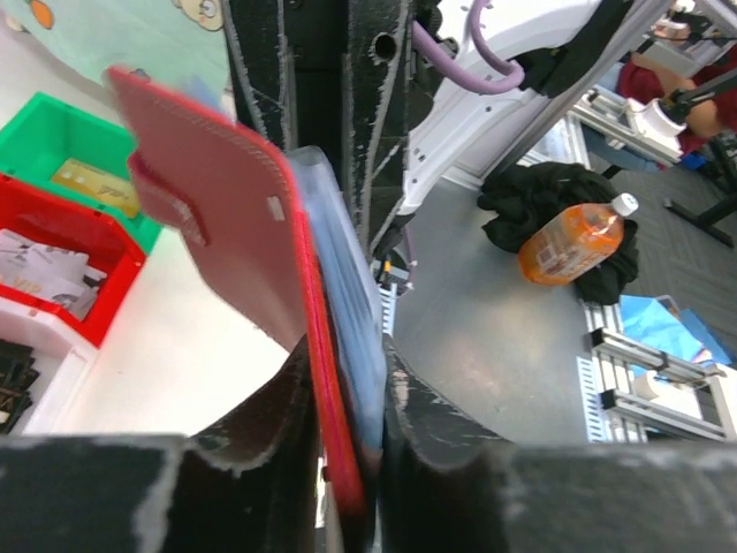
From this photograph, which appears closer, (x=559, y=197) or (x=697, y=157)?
(x=559, y=197)

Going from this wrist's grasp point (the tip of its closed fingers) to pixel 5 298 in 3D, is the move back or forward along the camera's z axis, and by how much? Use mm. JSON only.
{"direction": "forward", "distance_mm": 274}

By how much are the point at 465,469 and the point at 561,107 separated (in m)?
0.878

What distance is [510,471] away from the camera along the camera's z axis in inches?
1.32

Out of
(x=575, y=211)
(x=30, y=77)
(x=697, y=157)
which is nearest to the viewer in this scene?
(x=30, y=77)

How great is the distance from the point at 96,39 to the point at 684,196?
3.959 meters

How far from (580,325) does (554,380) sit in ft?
0.485

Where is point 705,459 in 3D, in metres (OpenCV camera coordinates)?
(0.023, 0.013, 0.035)

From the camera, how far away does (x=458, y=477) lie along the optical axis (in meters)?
0.038

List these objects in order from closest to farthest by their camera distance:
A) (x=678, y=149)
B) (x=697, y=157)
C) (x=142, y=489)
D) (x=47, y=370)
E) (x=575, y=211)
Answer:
(x=142, y=489), (x=47, y=370), (x=575, y=211), (x=678, y=149), (x=697, y=157)

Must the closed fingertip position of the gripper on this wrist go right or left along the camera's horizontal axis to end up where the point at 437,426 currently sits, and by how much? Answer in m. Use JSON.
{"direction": "right", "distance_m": 0.017}

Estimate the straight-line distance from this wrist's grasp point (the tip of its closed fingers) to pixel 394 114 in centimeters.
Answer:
8.2

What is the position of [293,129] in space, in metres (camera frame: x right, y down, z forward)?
(-0.026, -0.050, 0.168)

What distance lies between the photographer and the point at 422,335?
707mm

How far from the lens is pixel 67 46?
591 millimetres

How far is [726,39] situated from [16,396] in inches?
44.91

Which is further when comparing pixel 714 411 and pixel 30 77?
pixel 714 411

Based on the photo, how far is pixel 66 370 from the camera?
0.448 metres

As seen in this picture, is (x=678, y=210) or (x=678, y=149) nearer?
(x=678, y=149)

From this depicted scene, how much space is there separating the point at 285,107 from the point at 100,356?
0.447 metres

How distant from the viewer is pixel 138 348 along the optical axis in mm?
527

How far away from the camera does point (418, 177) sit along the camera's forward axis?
22.61 inches

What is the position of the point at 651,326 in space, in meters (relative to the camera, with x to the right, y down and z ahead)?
(1.208, 0.215, 2.152)

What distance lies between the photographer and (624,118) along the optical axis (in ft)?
4.577

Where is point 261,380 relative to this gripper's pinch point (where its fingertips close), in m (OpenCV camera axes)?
(-0.117, 0.101, 0.422)

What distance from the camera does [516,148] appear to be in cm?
88.4

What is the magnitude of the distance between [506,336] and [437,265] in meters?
0.154
